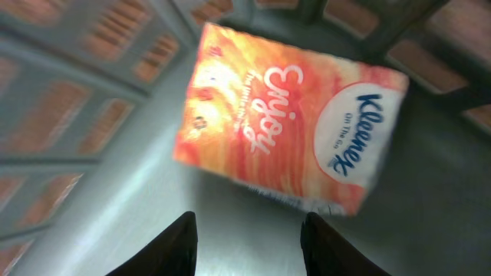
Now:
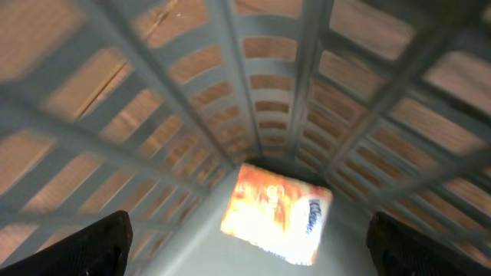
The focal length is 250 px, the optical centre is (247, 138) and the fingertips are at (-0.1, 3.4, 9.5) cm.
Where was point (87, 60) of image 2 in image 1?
out of view
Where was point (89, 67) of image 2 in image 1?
out of view
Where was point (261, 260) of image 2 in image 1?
[251, 211]
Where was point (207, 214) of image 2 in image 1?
[148, 139]
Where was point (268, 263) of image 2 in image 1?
[265, 217]
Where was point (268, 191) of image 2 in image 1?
[267, 80]
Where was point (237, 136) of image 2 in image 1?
out of view
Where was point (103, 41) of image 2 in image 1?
out of view
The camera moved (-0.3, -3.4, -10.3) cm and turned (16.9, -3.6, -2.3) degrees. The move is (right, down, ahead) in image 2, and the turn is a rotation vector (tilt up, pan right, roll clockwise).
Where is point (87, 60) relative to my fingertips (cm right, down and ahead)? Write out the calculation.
Match in image 1: out of view, so can't triangulate
Estimated depth ≈ 7.7 cm
Right of the camera = (x − centre x) × depth / focal length = (87 − 247) × 7.7 / 250 = -4.9 cm
Down from the camera = (y − centre y) × depth / focal length = (60 − 138) × 7.7 / 250 = -2.4 cm
Offset = (right, down, depth) − fingertips = (-4.9, -2.4, 7.7) − (-0.1, 3.4, 9.5) = (-4.8, -5.8, -1.8) cm
Would the fingertips close on that exact spot? no
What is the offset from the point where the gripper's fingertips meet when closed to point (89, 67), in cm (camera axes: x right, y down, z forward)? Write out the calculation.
Match in image 1: out of view, so can't triangulate
Estimated depth ≈ 7.8 cm
Right of the camera = (x − centre x) × depth / focal length = (89 − 247) × 7.8 / 250 = -4.9 cm
Down from the camera = (y − centre y) × depth / focal length = (67 − 138) × 7.8 / 250 = -2.2 cm
Offset = (right, down, depth) − fingertips = (-4.9, -2.2, 7.8) − (-0.1, 3.4, 9.5) = (-4.8, -5.6, -1.7) cm
Would the fingertips close on that exact spot? no
